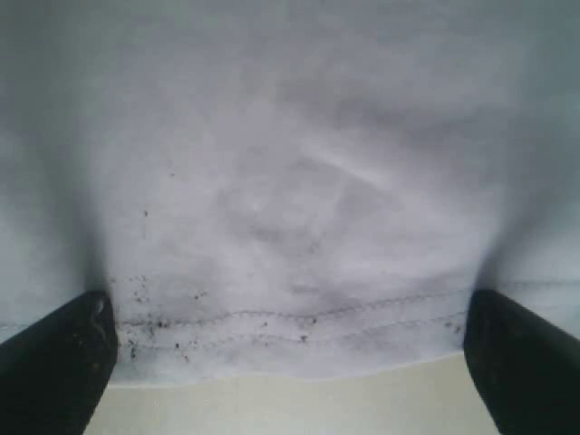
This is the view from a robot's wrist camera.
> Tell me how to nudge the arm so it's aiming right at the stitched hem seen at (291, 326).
0.0 inches to the left and 0.2 inches down
